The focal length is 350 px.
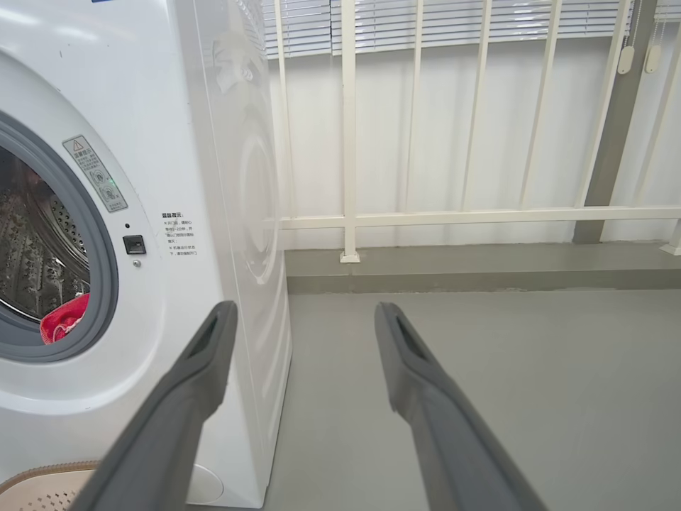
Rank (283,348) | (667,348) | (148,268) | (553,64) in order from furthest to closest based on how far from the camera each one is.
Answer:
(553,64), (667,348), (283,348), (148,268)

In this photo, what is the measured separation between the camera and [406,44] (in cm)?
102.0

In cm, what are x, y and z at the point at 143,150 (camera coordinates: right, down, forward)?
(-18.2, -9.7, 29.7)

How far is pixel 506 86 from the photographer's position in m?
1.107

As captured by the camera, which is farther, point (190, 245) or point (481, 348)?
point (481, 348)

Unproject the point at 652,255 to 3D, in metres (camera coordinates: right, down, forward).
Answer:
(1.016, 0.001, 1.238)

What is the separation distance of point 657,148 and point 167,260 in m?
1.393

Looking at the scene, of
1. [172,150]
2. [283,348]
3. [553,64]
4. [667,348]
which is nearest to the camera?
[172,150]

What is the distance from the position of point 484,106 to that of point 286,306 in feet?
2.886

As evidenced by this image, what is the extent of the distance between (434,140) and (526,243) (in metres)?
0.553

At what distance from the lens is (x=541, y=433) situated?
26.50 inches

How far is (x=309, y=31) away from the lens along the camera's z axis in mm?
991

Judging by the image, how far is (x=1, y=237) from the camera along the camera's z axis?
0.528 meters

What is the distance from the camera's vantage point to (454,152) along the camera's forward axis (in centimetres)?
117.1

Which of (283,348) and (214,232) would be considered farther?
(283,348)

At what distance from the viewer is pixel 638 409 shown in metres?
0.719

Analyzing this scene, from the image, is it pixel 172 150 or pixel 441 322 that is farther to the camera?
pixel 441 322

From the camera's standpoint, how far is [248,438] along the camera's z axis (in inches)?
17.28

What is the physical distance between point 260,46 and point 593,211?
46.26 inches

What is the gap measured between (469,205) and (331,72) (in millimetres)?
630

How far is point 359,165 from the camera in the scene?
117.1 centimetres

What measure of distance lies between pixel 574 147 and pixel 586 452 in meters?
0.939

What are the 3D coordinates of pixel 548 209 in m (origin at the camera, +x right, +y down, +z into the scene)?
(0.672, -0.151, 1.217)
